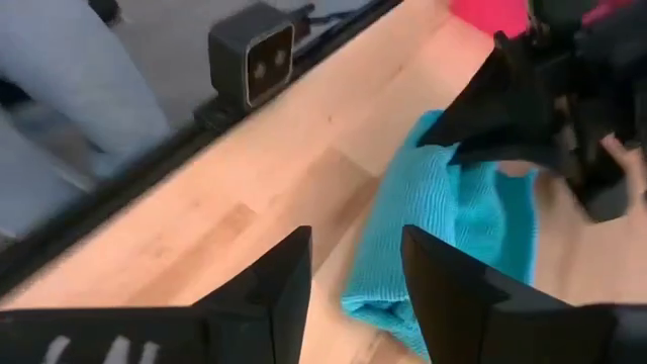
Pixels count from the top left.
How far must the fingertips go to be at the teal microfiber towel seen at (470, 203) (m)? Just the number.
0.116
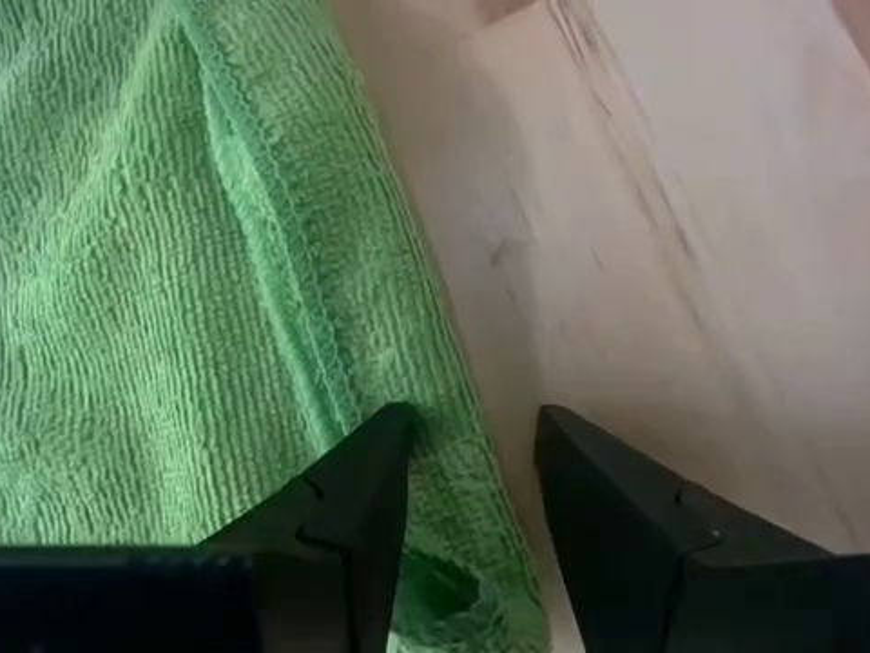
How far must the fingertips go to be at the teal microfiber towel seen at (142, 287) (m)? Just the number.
0.081
